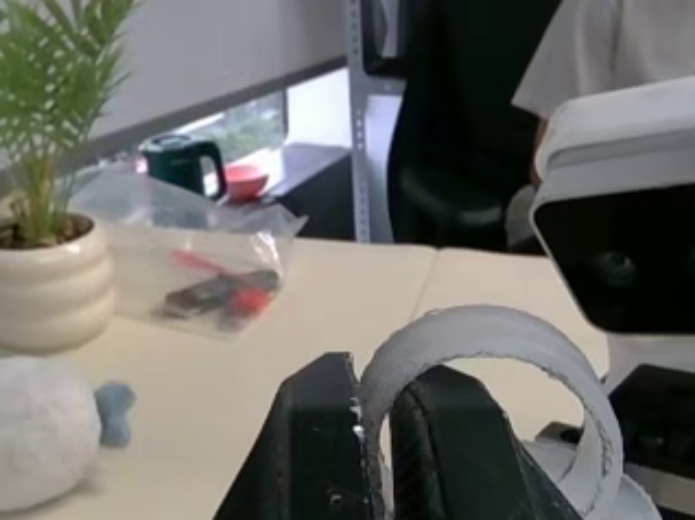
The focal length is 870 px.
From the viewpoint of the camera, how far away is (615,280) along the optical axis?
0.551 ft

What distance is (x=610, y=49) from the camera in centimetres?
111.3

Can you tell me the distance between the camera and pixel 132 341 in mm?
570

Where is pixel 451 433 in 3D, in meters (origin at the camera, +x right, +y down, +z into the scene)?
(0.009, 0.016, 0.078)

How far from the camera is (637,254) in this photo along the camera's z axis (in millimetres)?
162

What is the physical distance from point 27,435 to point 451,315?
1.114 feet

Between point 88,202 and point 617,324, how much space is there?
559 millimetres

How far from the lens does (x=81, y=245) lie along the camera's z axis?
1.787ft

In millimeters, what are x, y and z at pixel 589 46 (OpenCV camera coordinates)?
(297, -263, 1115)

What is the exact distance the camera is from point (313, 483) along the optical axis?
0.069 metres

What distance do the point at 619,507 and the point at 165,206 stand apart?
1.944 ft

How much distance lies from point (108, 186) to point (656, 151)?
0.591 m

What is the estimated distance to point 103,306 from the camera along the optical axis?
0.573 m

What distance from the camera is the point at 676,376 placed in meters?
0.177

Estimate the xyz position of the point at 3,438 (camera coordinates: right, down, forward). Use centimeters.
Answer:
(-15.9, 8.3, 38.5)

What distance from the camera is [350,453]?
2.87 inches

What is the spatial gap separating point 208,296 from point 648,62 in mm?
727
